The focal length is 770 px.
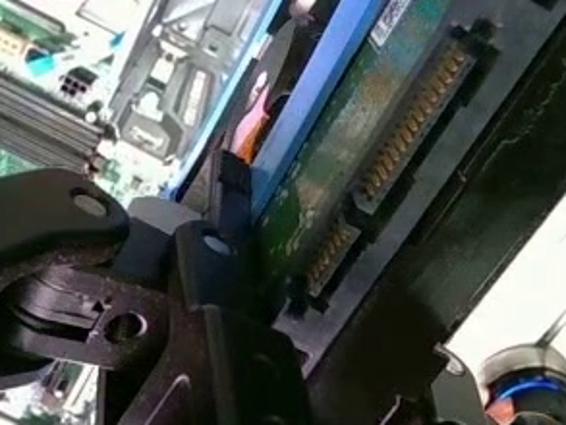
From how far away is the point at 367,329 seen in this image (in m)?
0.12

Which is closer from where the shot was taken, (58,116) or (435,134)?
(435,134)

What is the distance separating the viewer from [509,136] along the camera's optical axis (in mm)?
104

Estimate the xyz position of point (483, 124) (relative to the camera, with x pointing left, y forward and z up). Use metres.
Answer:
(-0.026, 0.104, 0.011)

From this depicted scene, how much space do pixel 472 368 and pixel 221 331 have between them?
0.43 metres

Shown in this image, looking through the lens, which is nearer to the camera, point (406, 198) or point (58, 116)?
point (406, 198)

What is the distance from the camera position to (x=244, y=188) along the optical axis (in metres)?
0.15

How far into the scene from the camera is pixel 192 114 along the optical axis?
1.352ft

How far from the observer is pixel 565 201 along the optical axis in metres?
0.46

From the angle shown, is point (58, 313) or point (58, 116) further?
point (58, 116)

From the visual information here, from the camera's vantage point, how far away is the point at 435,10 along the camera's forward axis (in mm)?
111

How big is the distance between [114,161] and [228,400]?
0.35m

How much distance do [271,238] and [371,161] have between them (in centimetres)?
2.8

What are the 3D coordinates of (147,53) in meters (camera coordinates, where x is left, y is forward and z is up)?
(0.071, 0.403, 0.082)

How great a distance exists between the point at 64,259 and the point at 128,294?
12 mm

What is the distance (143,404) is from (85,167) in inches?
12.84

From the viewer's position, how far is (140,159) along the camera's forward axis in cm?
41.7

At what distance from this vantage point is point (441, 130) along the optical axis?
107 millimetres

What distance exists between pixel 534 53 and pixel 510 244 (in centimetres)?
2.7

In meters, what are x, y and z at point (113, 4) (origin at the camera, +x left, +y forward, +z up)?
(0.087, 0.396, 0.105)

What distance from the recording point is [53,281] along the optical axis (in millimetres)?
103
